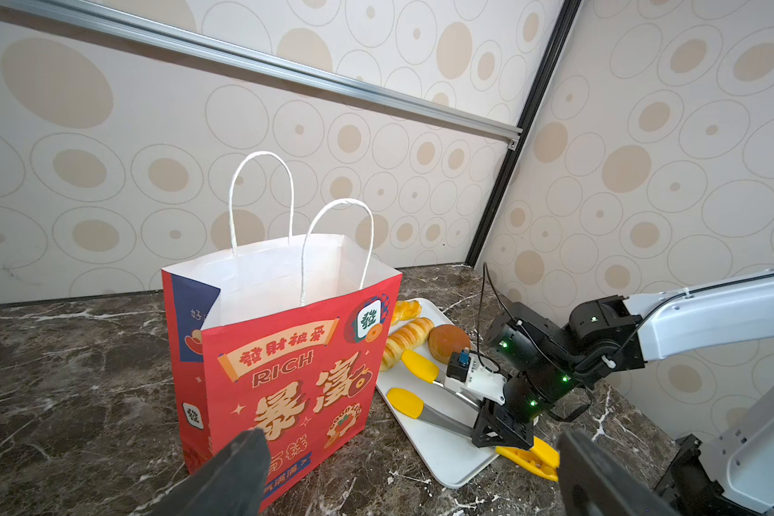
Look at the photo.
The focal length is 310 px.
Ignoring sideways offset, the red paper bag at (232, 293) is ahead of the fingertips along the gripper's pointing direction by 0.225 m.
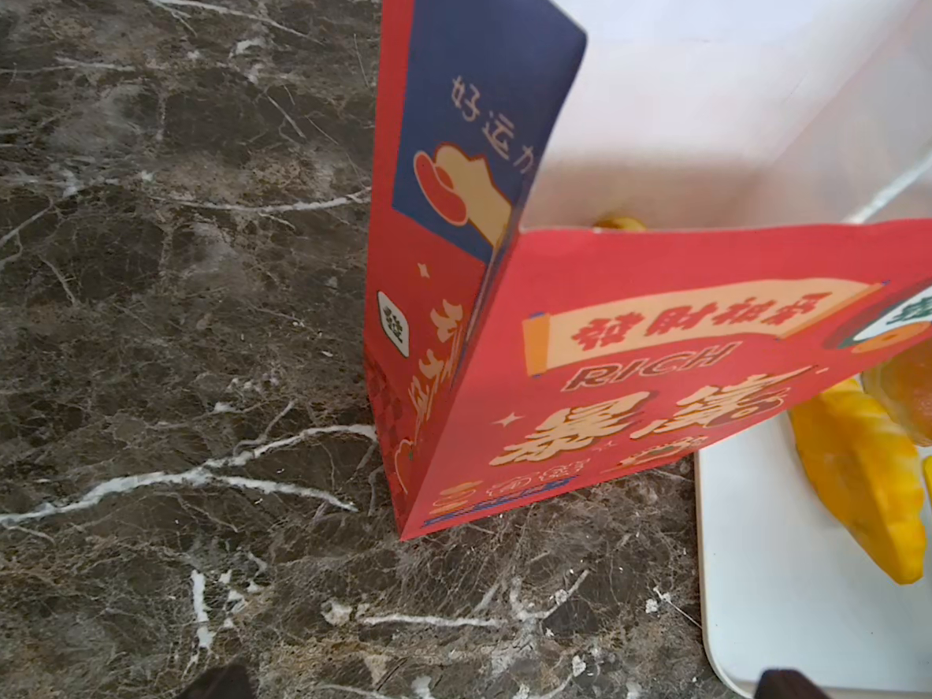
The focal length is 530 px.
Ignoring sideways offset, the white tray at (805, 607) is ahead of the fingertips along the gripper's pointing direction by 0.211 m.
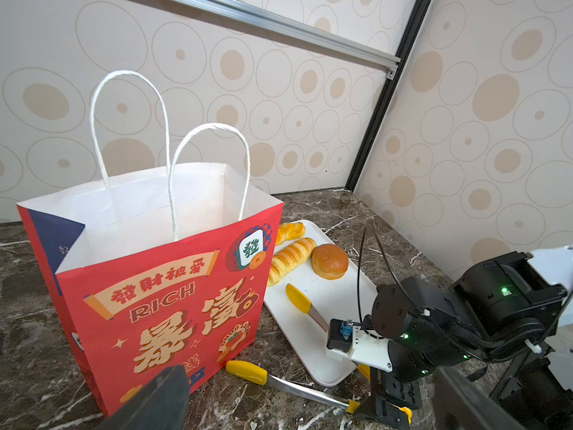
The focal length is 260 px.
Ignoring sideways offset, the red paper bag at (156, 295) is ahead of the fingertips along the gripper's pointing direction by 0.122 m.
